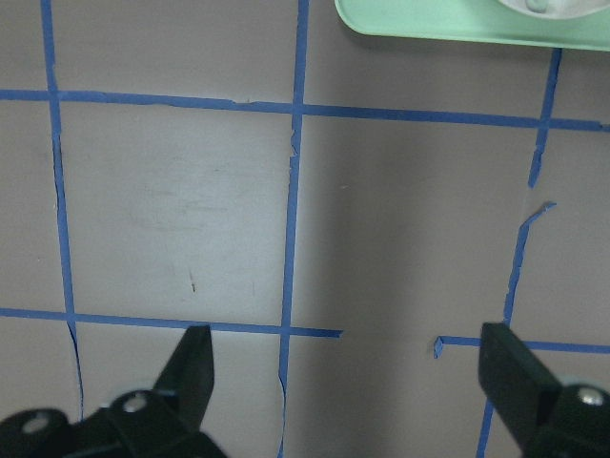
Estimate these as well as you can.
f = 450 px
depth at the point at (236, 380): 50.6 centimetres
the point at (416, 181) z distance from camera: 44.3 centimetres
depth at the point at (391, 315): 48.1 centimetres
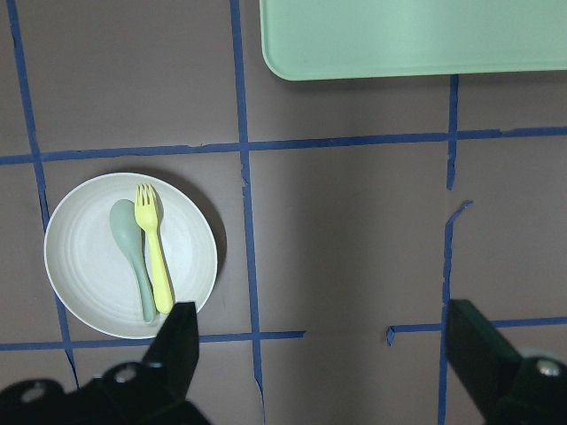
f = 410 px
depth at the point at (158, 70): 45.0 centimetres
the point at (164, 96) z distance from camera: 45.6 centimetres
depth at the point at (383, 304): 51.1 centimetres
